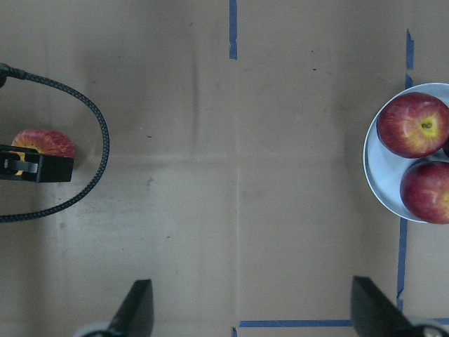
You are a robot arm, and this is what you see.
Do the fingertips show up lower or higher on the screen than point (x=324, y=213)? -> lower
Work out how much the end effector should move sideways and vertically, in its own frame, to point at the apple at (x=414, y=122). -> 19.7 cm right, 8.9 cm up
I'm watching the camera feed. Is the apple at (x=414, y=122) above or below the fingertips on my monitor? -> above
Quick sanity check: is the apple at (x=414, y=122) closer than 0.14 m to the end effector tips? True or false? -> false
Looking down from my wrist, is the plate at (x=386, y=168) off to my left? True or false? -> false
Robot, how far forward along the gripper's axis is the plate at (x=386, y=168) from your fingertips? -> 27.8 cm
